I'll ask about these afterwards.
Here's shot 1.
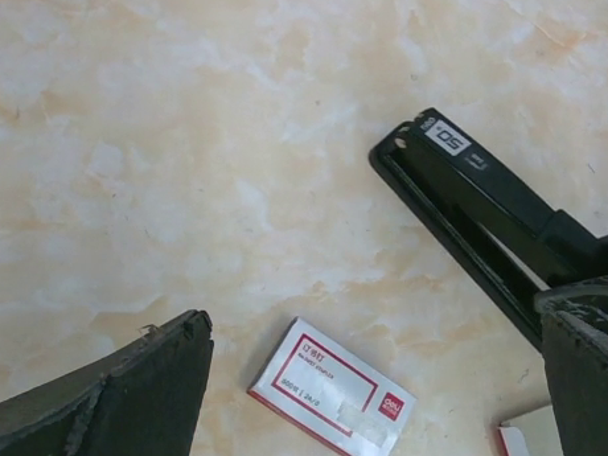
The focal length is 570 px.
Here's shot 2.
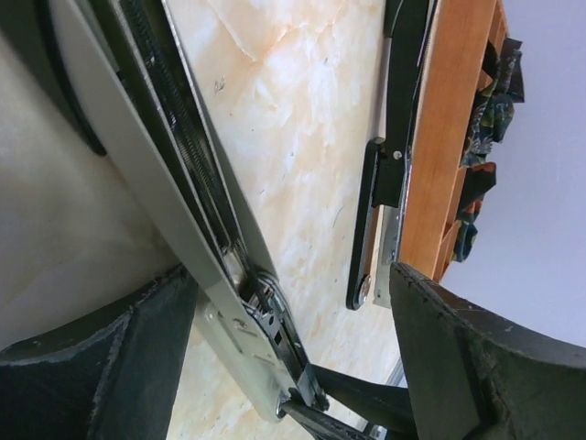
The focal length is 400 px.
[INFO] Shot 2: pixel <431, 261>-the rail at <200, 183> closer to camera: rail at <200, 183>
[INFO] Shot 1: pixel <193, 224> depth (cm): 27
